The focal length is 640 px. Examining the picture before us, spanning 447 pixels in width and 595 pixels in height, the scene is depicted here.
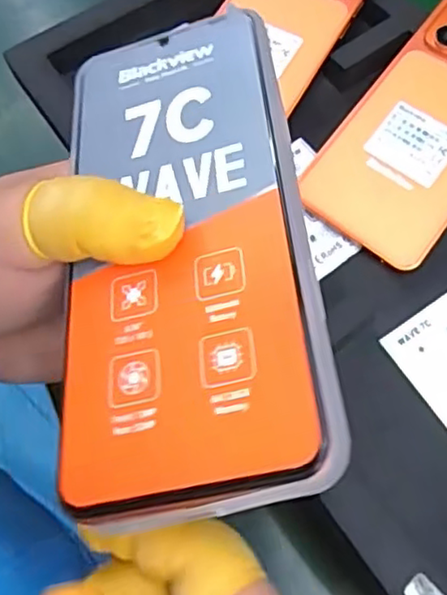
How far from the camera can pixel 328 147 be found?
338 millimetres

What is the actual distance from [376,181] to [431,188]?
1.11 inches

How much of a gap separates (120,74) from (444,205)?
17.6cm

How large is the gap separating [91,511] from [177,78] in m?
0.14

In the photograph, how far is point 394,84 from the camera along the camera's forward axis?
33.9 centimetres

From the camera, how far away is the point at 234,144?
0.676ft

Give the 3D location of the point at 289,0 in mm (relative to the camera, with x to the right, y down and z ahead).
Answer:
(40, -182, 363)

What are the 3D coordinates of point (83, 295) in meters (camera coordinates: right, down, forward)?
(-0.043, -0.002, 0.206)

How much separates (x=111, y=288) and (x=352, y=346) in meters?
0.15

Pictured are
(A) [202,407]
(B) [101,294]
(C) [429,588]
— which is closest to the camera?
(A) [202,407]

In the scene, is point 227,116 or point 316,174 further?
point 316,174

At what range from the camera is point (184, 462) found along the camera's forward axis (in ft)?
0.57

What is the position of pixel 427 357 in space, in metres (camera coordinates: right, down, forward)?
(0.095, 0.025, 0.308)

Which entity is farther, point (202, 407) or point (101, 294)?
point (101, 294)

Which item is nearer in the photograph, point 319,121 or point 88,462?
point 88,462

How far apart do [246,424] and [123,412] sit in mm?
35

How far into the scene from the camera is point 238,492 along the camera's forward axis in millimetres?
169

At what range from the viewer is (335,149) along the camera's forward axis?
1.103 ft

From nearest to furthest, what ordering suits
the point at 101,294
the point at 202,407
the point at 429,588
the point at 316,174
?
the point at 202,407 → the point at 101,294 → the point at 429,588 → the point at 316,174

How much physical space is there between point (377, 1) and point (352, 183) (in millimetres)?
126

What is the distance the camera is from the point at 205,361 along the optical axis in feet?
0.60

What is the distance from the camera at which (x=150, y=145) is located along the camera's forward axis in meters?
0.22

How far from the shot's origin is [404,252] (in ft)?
1.03
